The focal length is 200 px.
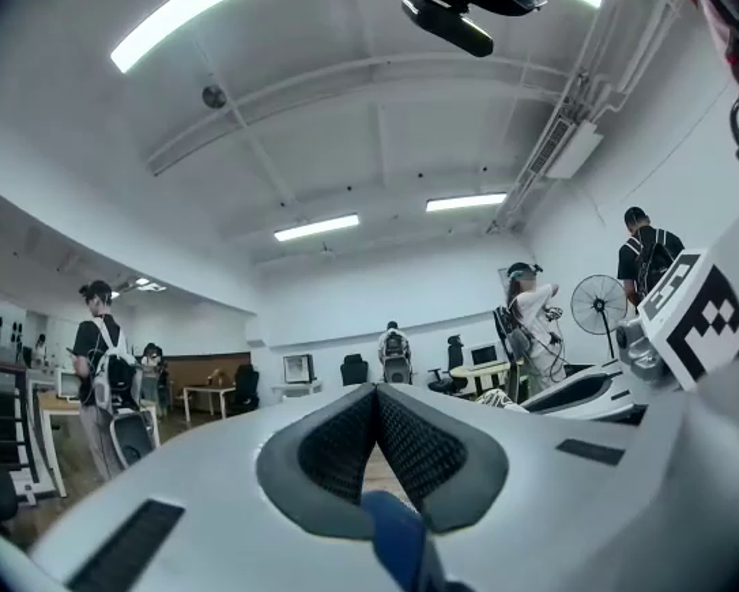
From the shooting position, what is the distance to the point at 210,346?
12.394ft

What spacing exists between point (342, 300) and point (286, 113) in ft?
9.448

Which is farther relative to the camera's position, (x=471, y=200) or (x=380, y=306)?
(x=380, y=306)

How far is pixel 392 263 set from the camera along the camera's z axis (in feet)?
12.235

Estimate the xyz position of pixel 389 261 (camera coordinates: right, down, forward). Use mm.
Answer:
(377, -627, 3743)

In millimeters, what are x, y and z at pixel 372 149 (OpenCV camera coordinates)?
(32, -1759, 2130)

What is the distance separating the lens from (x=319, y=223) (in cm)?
247.1

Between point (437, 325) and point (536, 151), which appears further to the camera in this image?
point (437, 325)

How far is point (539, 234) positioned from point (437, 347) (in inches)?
111.12

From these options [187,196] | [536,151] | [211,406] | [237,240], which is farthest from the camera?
[211,406]

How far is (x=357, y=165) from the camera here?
2.336 metres

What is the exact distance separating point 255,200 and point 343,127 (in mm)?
1633

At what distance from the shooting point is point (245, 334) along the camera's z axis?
11.706 ft

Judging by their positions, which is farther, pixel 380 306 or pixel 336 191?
pixel 380 306

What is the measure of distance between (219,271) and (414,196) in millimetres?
3140

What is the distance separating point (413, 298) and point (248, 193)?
3.068m

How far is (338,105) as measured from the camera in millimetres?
1480

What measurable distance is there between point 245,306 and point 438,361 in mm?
3452

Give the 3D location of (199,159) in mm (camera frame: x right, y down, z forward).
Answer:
(-2005, -1568, 1712)

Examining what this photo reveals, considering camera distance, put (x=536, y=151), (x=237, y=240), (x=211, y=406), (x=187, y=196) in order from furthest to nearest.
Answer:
(x=211, y=406)
(x=237, y=240)
(x=187, y=196)
(x=536, y=151)

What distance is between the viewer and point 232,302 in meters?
2.955

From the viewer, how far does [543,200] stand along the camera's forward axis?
273.8cm

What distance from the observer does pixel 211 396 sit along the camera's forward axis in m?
3.596
